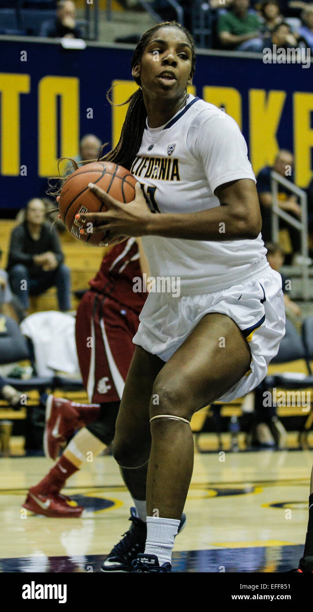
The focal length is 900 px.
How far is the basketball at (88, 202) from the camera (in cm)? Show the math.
Edge pixels: (116, 164), (73, 236)
Physical span ~ 28.6 cm
Span in the image = sqrt((116 - 73)**2 + (236 - 164)**2) = 84 px
Distance from the camera = focal length * physical span / span in the image = 900 * 28.6 / 84 = 306.4 cm
